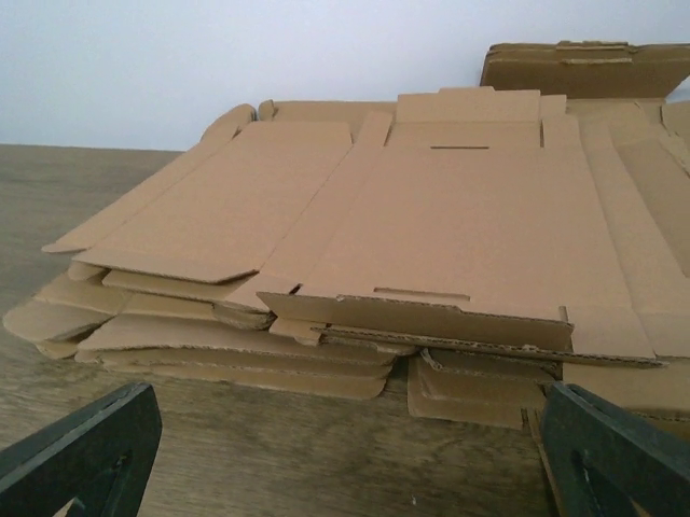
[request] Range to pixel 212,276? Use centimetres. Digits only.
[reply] 23.6
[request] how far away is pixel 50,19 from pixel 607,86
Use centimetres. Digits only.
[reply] 57.4
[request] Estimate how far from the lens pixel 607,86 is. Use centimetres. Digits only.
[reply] 39.2
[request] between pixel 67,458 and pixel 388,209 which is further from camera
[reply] pixel 388,209
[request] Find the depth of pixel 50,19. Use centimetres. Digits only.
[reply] 44.8
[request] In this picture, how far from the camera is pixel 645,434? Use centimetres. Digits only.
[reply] 6.7
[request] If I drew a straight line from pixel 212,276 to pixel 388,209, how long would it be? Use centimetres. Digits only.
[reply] 12.6
